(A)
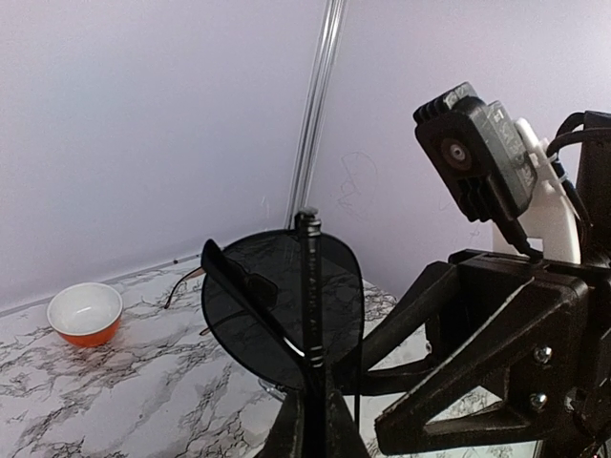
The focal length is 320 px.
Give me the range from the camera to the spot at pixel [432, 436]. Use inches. 3.5 inches
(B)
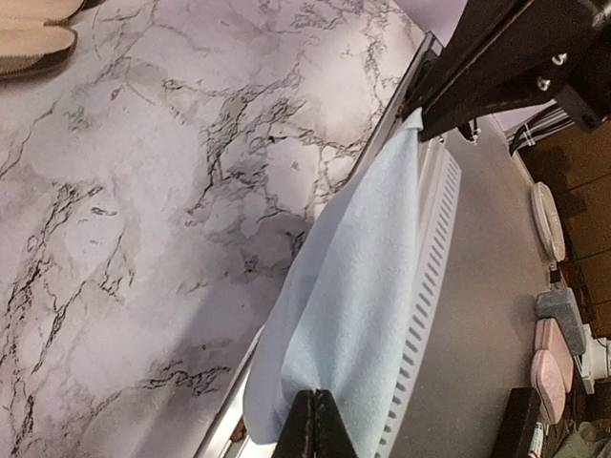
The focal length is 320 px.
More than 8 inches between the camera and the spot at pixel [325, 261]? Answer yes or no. no
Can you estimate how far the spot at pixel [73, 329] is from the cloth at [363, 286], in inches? 4.7 inches
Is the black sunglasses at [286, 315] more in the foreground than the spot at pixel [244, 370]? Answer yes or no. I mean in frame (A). yes
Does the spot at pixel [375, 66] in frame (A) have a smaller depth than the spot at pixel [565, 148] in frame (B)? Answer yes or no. yes
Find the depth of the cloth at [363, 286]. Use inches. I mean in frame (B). 3.8 inches
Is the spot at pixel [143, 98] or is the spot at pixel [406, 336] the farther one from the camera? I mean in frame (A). the spot at pixel [143, 98]
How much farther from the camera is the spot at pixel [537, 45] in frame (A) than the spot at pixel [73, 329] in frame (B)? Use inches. 12.1 inches
